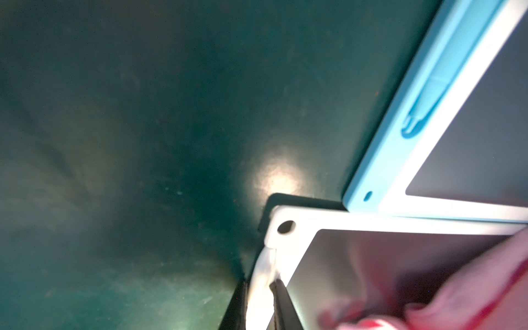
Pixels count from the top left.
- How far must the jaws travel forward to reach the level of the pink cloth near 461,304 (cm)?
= 1.9
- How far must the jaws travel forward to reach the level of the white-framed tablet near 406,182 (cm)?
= 0.6
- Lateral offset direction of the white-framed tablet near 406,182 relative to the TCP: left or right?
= right
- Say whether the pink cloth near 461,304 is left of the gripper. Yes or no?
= No
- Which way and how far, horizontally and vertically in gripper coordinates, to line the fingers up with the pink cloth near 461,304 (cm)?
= right 15.4 / down 6.6
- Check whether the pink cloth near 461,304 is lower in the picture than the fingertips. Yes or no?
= Yes
